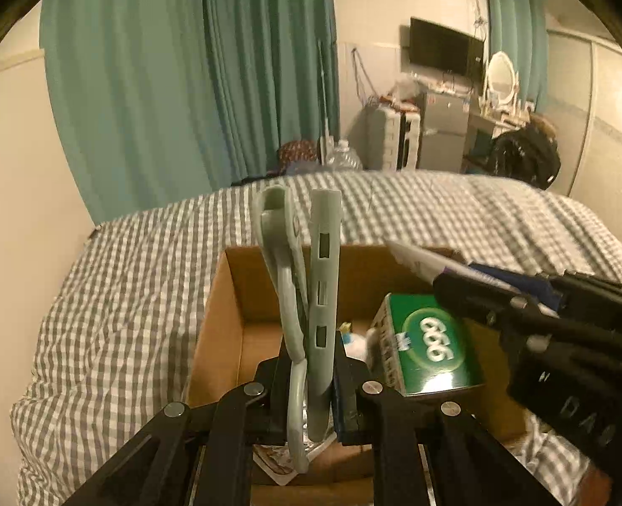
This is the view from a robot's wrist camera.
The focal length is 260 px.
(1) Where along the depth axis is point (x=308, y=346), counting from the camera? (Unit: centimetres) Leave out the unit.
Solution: 8.0
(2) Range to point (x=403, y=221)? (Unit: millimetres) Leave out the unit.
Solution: 389
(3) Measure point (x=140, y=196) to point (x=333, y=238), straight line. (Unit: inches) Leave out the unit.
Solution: 37.3
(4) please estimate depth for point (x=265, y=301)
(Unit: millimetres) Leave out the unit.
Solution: 251
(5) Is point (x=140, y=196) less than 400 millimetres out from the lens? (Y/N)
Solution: N.
